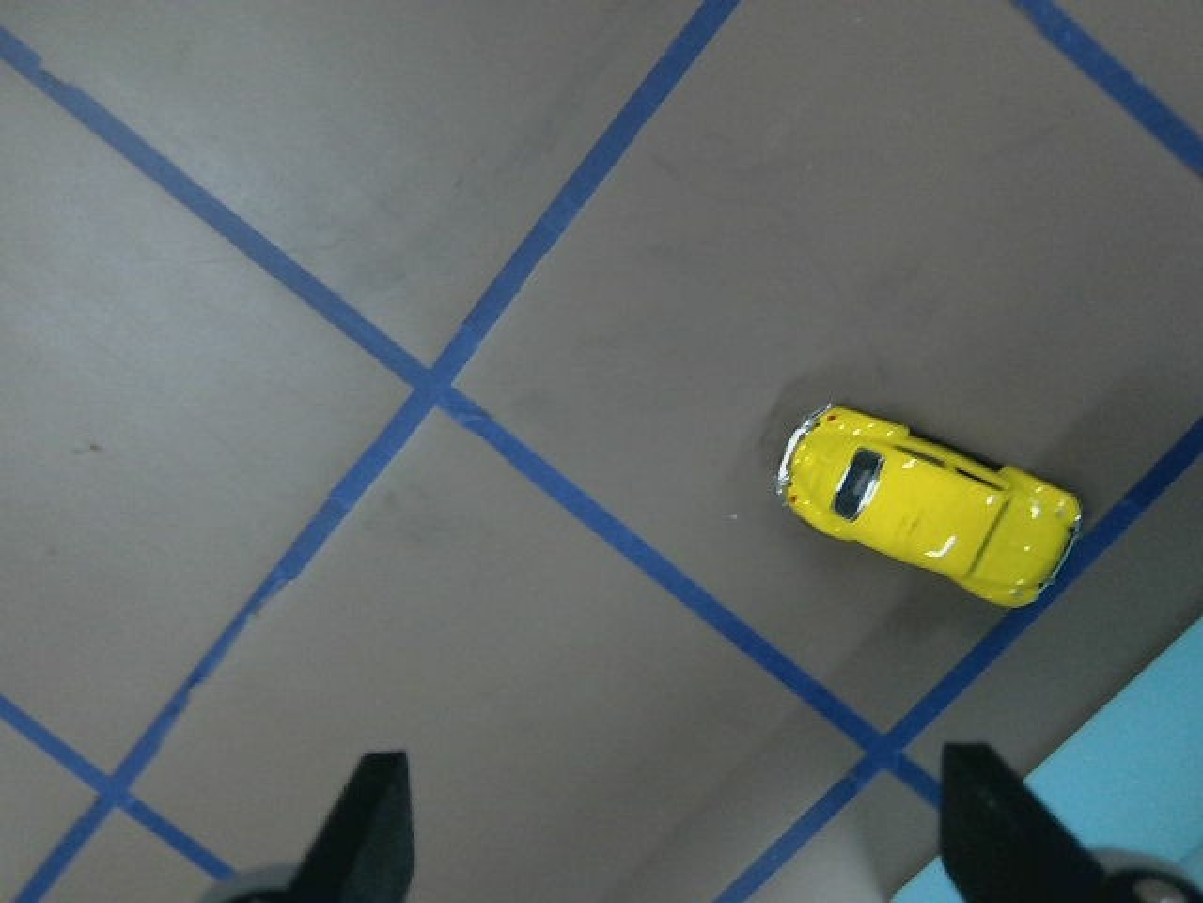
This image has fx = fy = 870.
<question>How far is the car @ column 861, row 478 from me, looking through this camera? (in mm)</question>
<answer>308 millimetres</answer>
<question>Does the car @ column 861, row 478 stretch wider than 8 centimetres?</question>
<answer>no</answer>
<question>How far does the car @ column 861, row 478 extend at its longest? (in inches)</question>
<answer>4.3 inches</answer>
